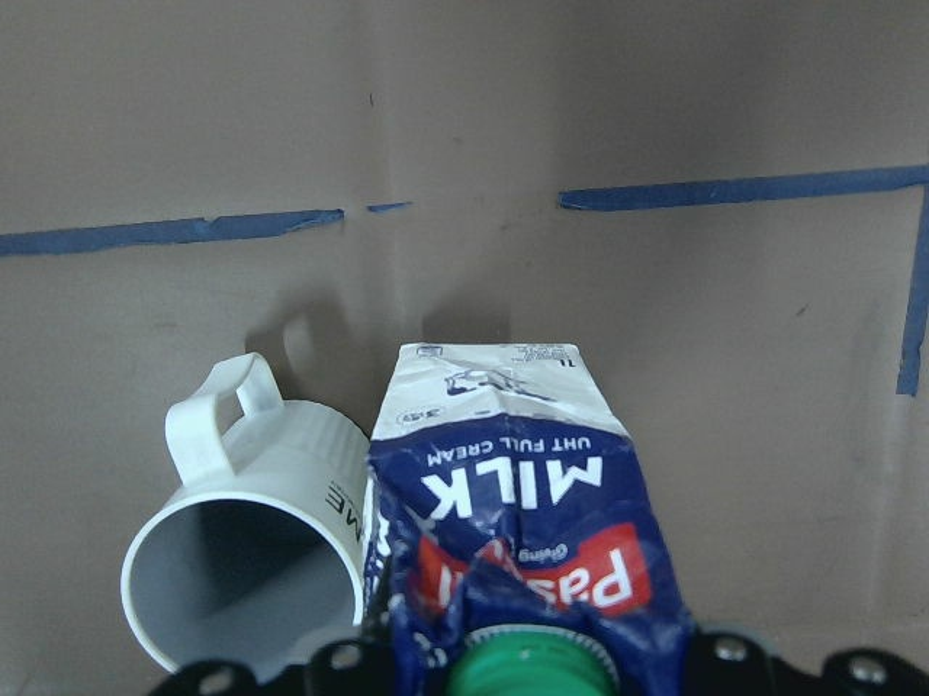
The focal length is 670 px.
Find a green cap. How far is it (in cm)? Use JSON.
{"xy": [526, 672], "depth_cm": 11.7}
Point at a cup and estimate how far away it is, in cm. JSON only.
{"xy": [253, 557], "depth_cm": 30.2}
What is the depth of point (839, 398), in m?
0.318
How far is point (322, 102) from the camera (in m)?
0.269
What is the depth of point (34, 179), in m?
0.273
